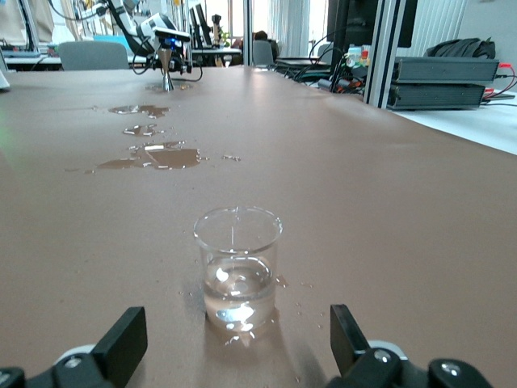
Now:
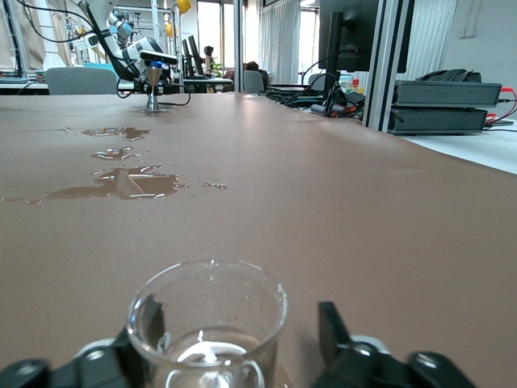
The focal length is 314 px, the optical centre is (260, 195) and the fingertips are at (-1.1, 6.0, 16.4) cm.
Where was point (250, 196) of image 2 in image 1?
[261, 167]
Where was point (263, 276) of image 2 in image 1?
[269, 215]
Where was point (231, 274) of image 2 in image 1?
[248, 216]
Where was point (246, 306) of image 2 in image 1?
[258, 241]
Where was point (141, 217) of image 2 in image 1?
[175, 183]
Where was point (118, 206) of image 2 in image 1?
[154, 175]
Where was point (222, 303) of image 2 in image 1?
[242, 240]
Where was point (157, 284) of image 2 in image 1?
[200, 224]
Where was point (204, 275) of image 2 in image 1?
[230, 217]
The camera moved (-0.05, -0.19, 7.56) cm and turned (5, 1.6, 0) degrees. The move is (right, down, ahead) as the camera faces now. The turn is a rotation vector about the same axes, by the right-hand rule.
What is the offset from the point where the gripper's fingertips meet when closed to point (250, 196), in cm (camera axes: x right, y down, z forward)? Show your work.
Match in image 1: (261, 167)
Lens distortion: small
With the camera's turn undone = (261, 167) rotated by (-5, -1.6, 0) degrees = (252, 194)
Shift in x = 252 − 250 = 2 px, too small to triangulate
Depth ≈ 34.4 cm
Right of the camera = (x − centre x) × depth / focal length = (250 − 260) × 34.4 / 314 = -1.1 cm
Down from the camera = (y − centre y) × depth / focal length = (196 − 195) × 34.4 / 314 = 0.1 cm
Offset = (right, down, depth) − fingertips = (-1.1, 0.1, 34.4) − (-1.1, 6.0, 16.4) = (0.0, -5.9, 18.0) cm
Between the fingers? no
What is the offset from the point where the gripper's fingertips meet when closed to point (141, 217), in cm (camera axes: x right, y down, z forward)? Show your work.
Match in image 1: (175, 183)
Lens distortion: small
With the camera's turn undone = (175, 183) rotated by (-5, -1.6, 0) degrees = (165, 210)
Shift in x = 165 − 141 = 24 px
Pixels from centre = 165 − 260 = -95 px
Depth = (focal length × move right − pixels from centre × move ahead) / shift = (314 × (-0.05) − (-95) × 7.56) / 24 = (-15.7 − (-718.2)) / 24 = 702.5 / 24 = 29.3 cm
Right of the camera = (x − centre x) × depth / focal length = (141 − 260) × 29.3 / 314 = -11.1 cm
Down from the camera = (y − centre y) × depth / focal length = (217 − 195) × 29.3 / 314 = 2.1 cm
Offset = (right, down, depth) − fingertips = (-11.1, 2.1, 29.3) − (-1.1, 6.0, 16.4) = (-10.0, -3.9, 12.9) cm
Between the fingers? no
